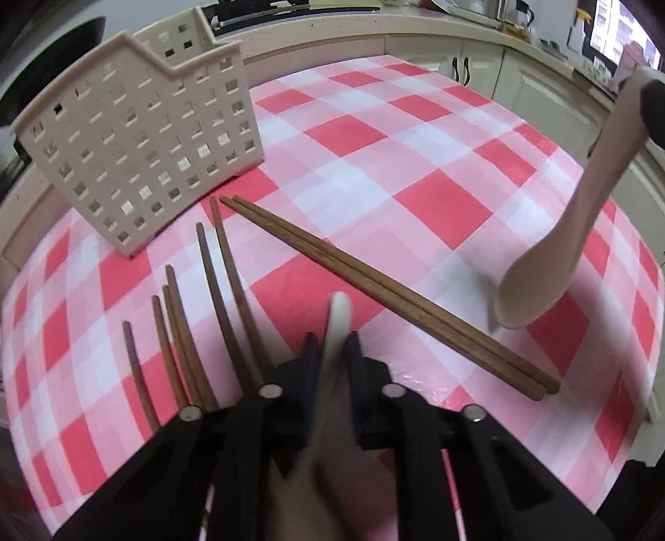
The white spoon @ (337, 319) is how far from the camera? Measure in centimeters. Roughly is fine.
13 cm
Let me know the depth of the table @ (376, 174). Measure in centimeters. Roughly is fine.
19 cm
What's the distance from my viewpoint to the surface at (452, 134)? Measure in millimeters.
221 mm
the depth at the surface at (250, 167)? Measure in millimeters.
200 mm
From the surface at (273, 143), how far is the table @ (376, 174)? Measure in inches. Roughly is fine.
4 in
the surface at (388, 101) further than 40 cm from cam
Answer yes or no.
no
